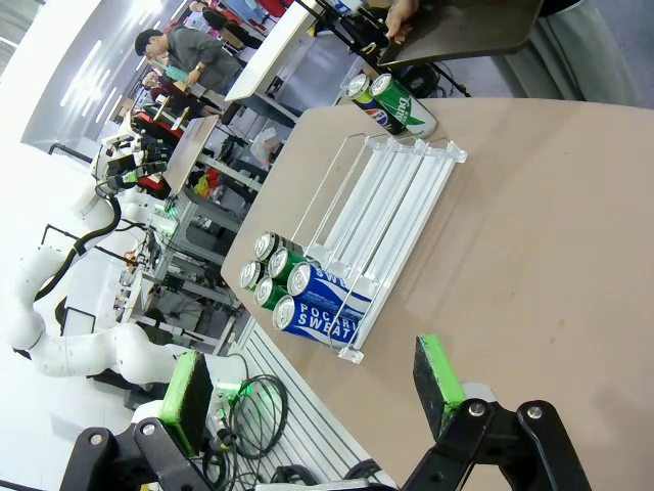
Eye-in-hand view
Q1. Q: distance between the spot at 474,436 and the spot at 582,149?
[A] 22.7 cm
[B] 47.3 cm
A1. [B]

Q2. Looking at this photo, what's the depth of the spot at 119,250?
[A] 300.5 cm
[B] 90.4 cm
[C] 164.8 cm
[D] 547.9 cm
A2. [A]

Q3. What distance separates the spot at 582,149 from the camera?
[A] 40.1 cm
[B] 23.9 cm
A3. [A]

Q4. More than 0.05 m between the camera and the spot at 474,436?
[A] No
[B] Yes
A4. [B]

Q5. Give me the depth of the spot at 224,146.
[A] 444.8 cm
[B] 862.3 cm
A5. [A]

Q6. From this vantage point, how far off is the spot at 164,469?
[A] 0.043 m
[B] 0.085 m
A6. [B]

